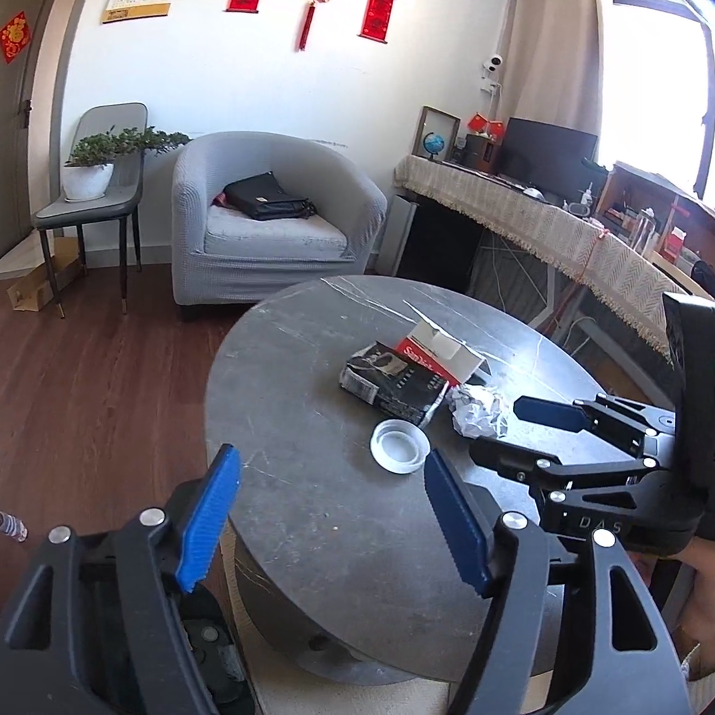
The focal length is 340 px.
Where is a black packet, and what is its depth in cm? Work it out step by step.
Position in the image: (394, 379)
Endpoints: (349, 359), (437, 408)
Apparent size = sqrt((437 - 349)^2 + (408 - 359)^2) = 101 px
True size ≈ 7.7 cm
Depth = focal length * true size / apparent size = 340 * 7.7 / 101 = 25.9 cm
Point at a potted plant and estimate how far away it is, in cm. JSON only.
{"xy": [92, 165], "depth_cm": 80.2}
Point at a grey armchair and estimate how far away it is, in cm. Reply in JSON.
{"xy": [273, 220], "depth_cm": 114.9}
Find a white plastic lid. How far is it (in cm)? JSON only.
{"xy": [400, 446], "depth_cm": 23.2}
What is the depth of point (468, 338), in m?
0.38
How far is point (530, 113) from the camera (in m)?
1.15
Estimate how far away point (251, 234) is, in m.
0.99
